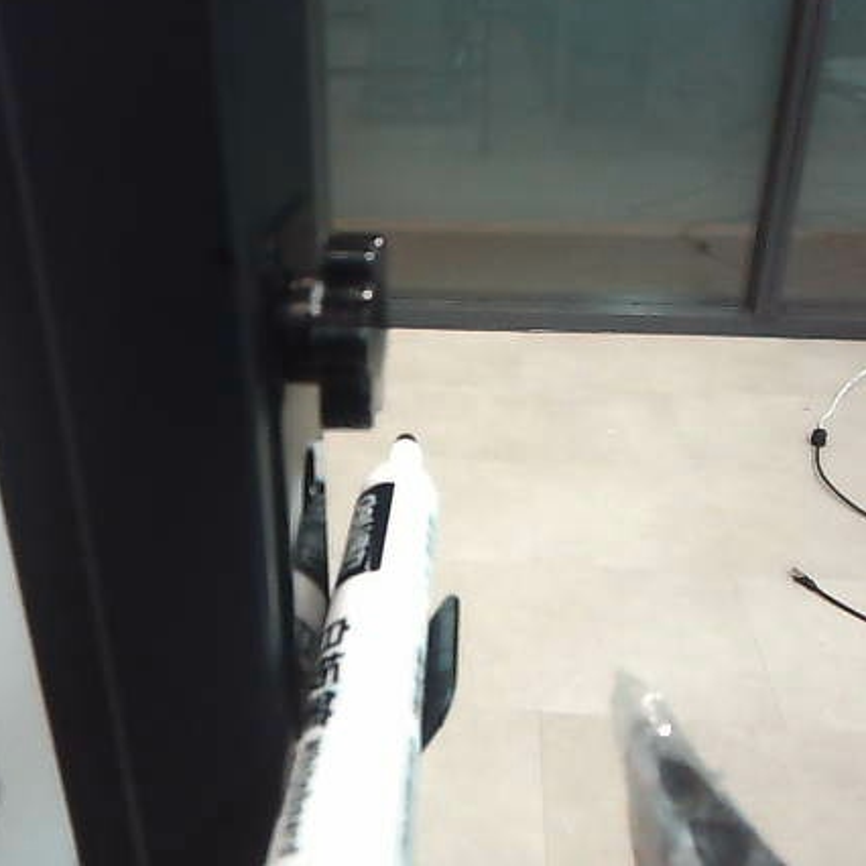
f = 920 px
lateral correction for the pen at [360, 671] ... right 0.005 m
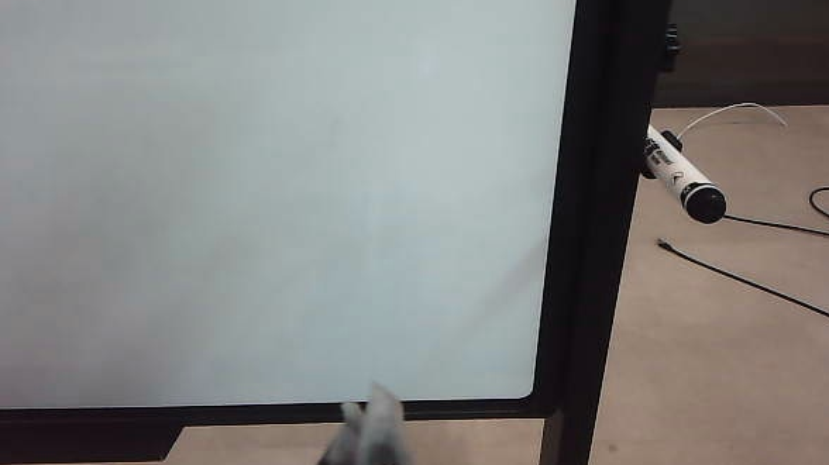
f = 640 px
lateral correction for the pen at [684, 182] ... right 0.112 m
